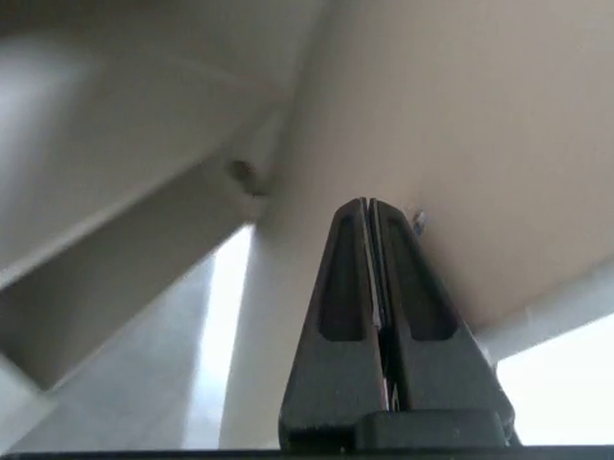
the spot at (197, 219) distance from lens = 25.5 in
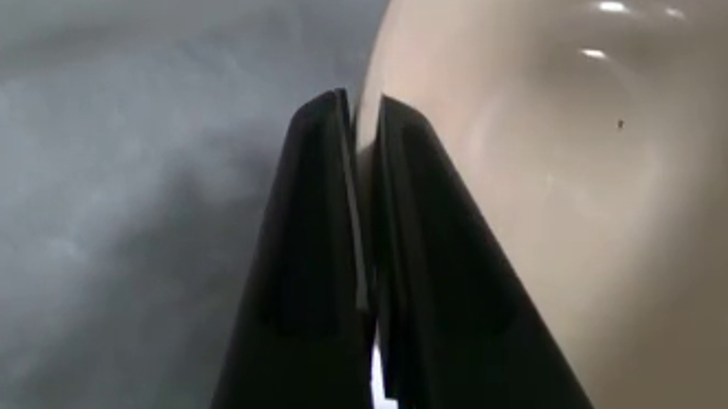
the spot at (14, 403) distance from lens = 23.9 in
